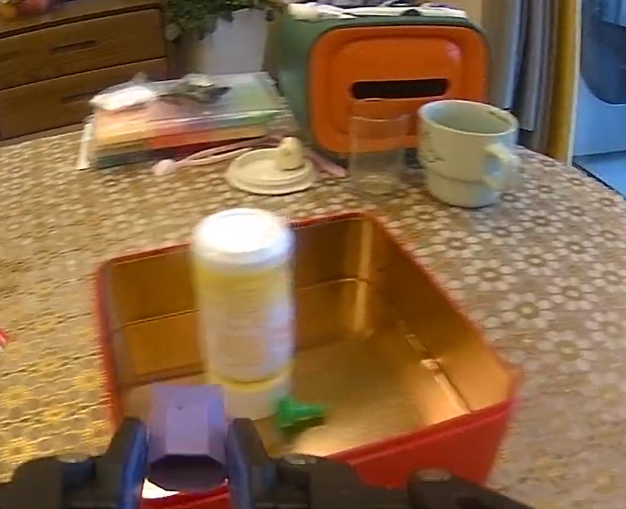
Can the camera see the mug right now? Return a boolean.

true

What's the depth to the orange-fronted container? [inches] Reply in plain English. Not visible? Then just say NOT_FOUND.

21.4 in or so.

What's the camera depth reading for point x=611, y=286? [inches] Reply in plain English.

17.0 in or so.

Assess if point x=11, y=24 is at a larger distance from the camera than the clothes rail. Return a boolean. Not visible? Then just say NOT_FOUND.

NOT_FOUND

Point to the small purple block, then give the depth in inches. Not visible? Then just say NOT_FOUND.

x=185, y=434, 5.2 in

